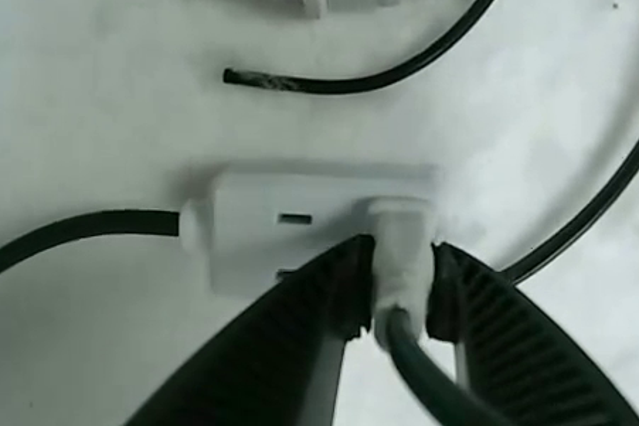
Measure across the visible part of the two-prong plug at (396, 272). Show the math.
True span ≈ 1.2 cm
Edges: (372, 274), (434, 271)
Span in pixels = sqrt((434 - 372)^2 + (274 - 271)^2) = 62 px
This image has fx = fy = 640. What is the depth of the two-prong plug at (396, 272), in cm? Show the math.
Depth = focal length * true span / span in pixels = 640 * 1.2 / 62 = 12.4 cm
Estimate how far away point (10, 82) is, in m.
0.144
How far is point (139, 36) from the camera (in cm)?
14.4
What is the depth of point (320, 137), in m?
0.148
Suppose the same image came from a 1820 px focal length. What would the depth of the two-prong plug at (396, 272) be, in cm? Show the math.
Depth = focal length * true span / span in pixels = 1820 * 1.2 / 62 = 35.2 cm
